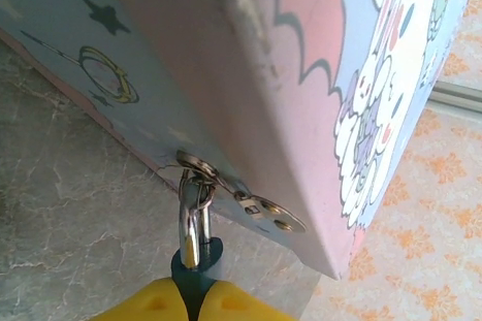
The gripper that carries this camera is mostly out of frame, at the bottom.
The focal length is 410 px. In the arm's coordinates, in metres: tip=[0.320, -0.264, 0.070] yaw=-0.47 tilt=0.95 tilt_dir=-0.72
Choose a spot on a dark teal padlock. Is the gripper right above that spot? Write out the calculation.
Dark teal padlock: at (195, 271)
Going straight down, the gripper lands at: (37, 205)
Offset right in the image ~ 0.004 m
Offset up in the image ~ 0.007 m (as if seen from straight overhead; perspective puts the point's pixel below the landing spot)
Image right, in the arm's axes = (cos(yaw), sin(yaw)) = (cos(-0.47), sin(-0.47)) = (0.892, -0.453)
Image up, in the arm's axes = (-sin(yaw), cos(yaw)) = (0.453, 0.892)
Move = offset right * image right + offset up * image up = 0.004 * (0.892, -0.453) + 0.007 * (0.453, 0.892) = (0.007, 0.004) m
New position = tip + move = (0.320, -0.264) + (0.007, 0.004) = (0.327, -0.260) m
Distance to move = sqrt(0.007**2 + 0.004**2) = 0.008 m
Lined up (within 0.02 m)? 0.008 < 0.02, so yes
